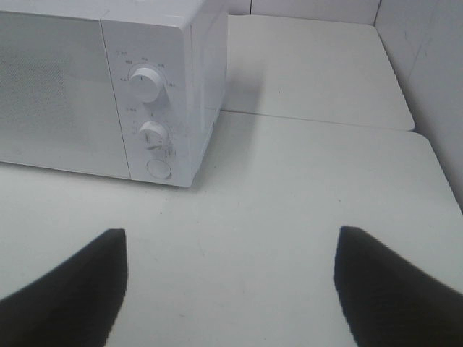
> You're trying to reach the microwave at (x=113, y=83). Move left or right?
left
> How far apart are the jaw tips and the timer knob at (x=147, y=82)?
33.3 centimeters
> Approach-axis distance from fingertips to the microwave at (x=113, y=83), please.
34.9 centimeters
